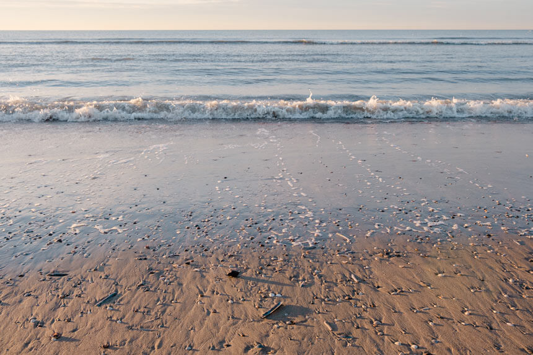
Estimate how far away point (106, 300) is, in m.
3.354
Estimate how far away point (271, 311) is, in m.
3.176
